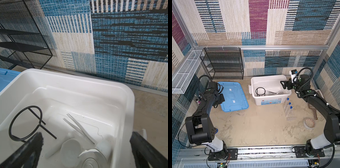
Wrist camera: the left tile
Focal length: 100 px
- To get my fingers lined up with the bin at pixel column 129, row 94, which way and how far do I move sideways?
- Right by 0.086m
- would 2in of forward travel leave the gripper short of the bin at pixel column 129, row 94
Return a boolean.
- True
